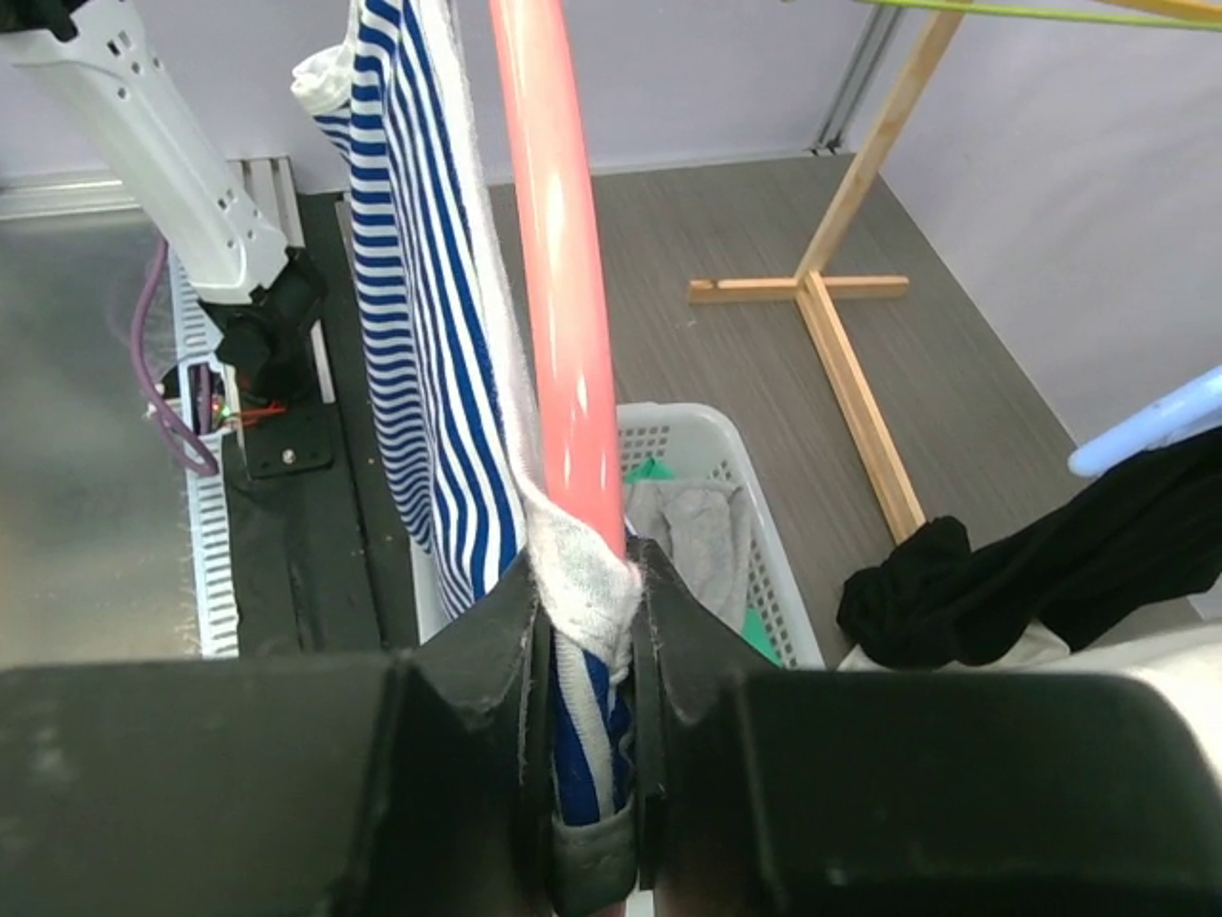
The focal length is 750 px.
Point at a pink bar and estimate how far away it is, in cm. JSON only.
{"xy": [569, 335], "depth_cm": 10.3}
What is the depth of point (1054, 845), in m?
0.029
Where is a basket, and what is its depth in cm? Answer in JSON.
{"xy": [694, 438], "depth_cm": 62.5}
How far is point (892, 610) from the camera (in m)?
0.580
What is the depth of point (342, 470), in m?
0.650
